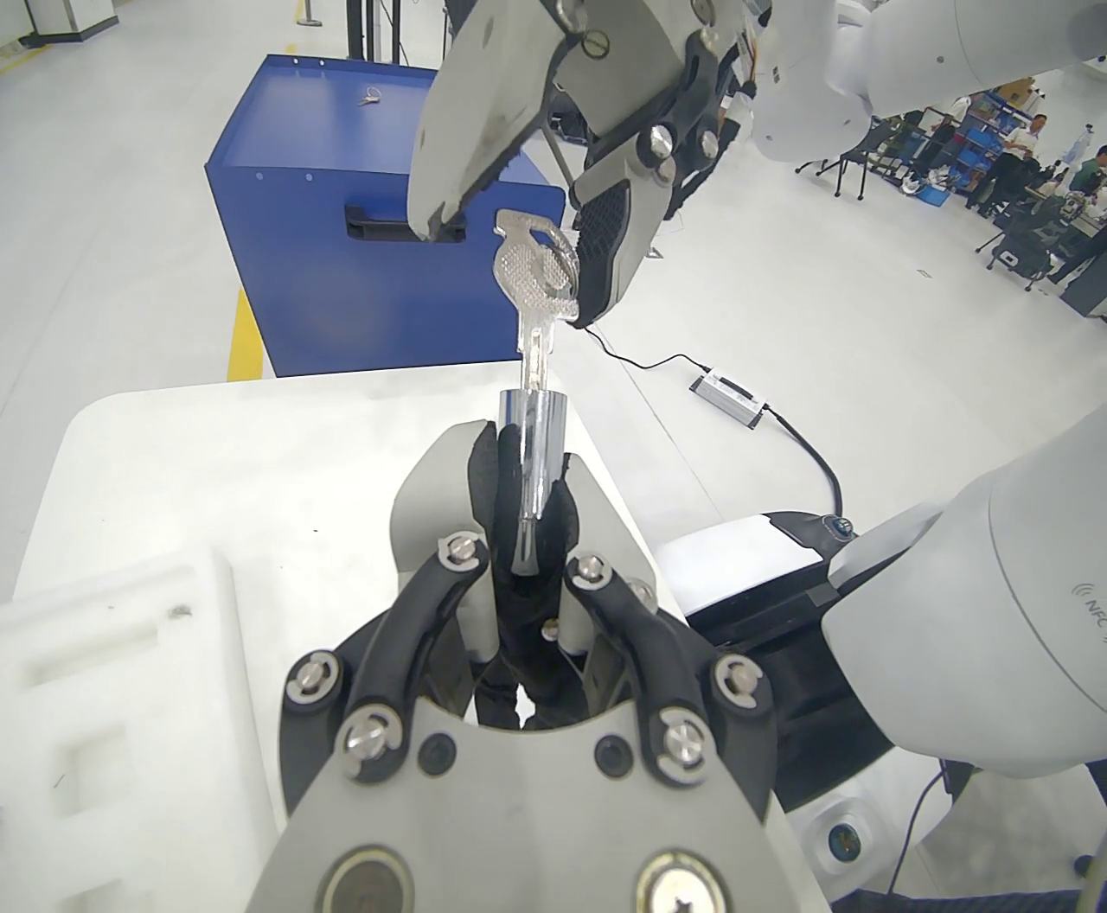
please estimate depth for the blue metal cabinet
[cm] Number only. 43.4
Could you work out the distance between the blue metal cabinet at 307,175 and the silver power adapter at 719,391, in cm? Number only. 157.2
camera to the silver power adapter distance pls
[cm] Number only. 164.6
